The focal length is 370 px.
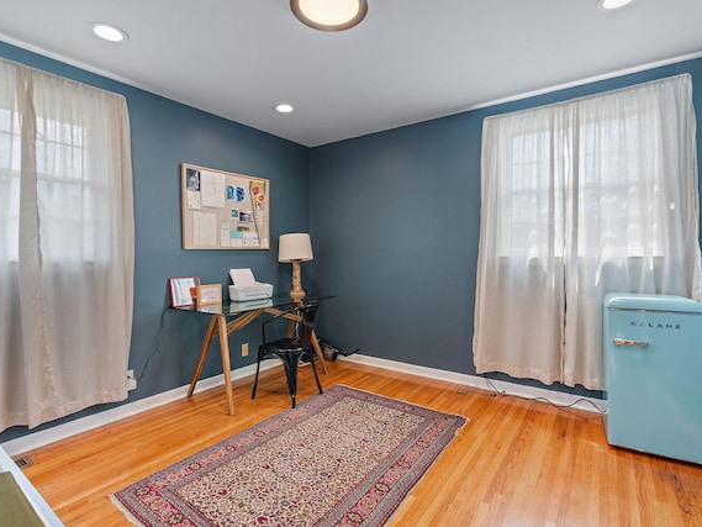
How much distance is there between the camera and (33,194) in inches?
87.0

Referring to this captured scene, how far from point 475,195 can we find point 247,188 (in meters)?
2.12

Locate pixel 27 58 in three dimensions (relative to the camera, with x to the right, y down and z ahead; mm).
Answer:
(-1935, -1227, 2231)

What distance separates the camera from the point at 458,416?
2634 millimetres

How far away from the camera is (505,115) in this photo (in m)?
2.94

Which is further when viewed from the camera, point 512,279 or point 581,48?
point 512,279

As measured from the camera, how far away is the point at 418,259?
353 centimetres

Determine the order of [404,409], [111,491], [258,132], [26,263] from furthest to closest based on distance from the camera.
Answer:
[258,132], [404,409], [26,263], [111,491]

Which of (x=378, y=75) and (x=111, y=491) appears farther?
(x=378, y=75)

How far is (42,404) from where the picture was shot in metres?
2.26

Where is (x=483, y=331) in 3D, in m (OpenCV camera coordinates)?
(1.11, 0.57, 3.05)

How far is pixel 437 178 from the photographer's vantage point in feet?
11.2

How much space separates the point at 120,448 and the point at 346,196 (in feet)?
9.54

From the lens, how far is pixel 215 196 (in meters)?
3.26

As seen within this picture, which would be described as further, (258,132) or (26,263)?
(258,132)

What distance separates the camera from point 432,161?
3421mm

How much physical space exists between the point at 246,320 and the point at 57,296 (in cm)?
125

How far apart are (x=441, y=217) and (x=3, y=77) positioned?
3.15 metres

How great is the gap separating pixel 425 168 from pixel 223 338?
2325 millimetres

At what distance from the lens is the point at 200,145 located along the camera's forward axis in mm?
3166

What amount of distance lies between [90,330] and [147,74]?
1778 millimetres

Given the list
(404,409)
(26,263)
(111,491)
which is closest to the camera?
(111,491)

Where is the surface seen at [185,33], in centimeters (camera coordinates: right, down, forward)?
(-93, -130, 209)
